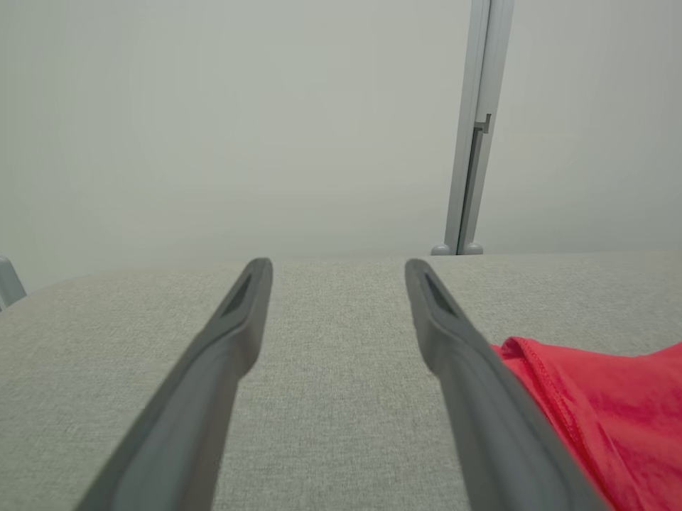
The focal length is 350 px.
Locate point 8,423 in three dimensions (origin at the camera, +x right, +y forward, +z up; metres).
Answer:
(-0.232, 0.239, -0.118)

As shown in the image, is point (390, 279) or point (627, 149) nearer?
point (390, 279)

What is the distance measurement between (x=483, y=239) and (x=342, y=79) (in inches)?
17.38

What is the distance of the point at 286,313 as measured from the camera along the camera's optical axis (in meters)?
0.339

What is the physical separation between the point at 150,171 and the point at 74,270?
33.1 centimetres

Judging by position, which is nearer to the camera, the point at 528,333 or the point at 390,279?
the point at 528,333

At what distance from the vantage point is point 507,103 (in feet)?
2.012

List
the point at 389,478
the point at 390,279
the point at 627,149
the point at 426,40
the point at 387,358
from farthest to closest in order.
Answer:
1. the point at 627,149
2. the point at 426,40
3. the point at 390,279
4. the point at 387,358
5. the point at 389,478

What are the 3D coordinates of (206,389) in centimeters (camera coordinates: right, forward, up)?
(-2.5, 6.5, -2.5)

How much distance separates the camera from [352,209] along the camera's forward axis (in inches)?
28.06

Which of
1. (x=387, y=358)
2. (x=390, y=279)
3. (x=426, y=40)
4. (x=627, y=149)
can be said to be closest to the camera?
(x=387, y=358)

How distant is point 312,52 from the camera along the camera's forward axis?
58.2cm

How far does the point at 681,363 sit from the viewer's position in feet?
0.684

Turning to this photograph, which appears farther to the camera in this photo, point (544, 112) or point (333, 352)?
point (544, 112)

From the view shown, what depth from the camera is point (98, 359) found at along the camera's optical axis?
11.55 inches

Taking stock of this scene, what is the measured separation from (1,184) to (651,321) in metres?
1.096

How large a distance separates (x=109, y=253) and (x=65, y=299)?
425 millimetres

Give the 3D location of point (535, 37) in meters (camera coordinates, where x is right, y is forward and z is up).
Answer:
(0.333, 0.561, 0.375)

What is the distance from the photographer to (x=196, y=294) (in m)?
0.383

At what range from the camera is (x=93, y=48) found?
585 mm

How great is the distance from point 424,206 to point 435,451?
56.0 cm

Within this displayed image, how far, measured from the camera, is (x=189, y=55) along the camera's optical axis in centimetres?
58.9

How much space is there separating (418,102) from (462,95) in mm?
80
